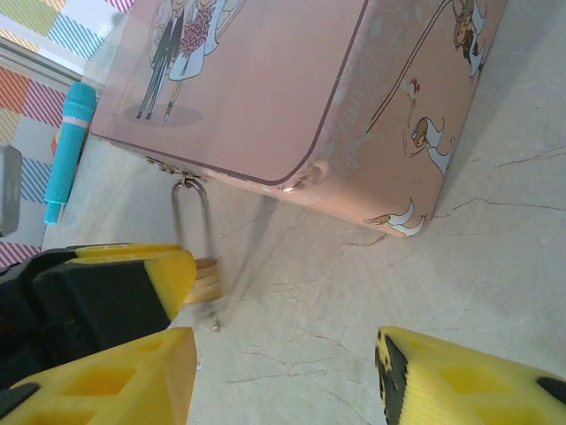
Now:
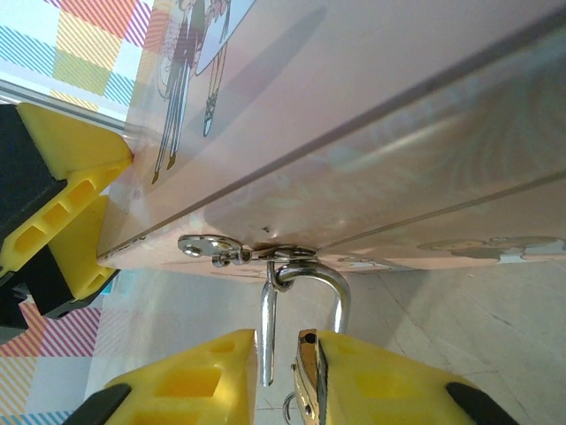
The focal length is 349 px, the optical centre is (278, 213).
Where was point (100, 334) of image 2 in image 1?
hidden
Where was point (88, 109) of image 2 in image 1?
[28, 49]
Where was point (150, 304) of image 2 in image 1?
[109, 216]
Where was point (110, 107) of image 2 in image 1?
[54, 50]
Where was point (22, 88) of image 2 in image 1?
out of view
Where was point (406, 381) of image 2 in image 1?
on the gripper
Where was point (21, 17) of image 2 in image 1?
out of view
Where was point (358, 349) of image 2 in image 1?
on the gripper
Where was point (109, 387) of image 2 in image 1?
on the gripper
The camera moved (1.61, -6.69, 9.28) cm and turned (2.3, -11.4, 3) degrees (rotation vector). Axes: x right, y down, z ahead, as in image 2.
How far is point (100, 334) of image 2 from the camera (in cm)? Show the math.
In image 1: hidden, so can't triangulate
Depth ~ 55.7 cm
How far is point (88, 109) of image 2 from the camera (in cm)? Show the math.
In image 1: (28, 49)
Lens distortion: small
Without the rotation = (28, 49) rotated by (-2.3, 11.4, -3) degrees = (117, 92)
Shift in x = 117 - 88 = 29 px
Pixels from centre = 117 - 278 = -161 px
Depth = (focal length * move right - pixels from centre * move ahead) / shift = (349 * 1.61 - (-161) * 9.28) / 29 = (561.89 - (-1494.08)) / 29 = 2055.97 / 29 = 70.9 cm
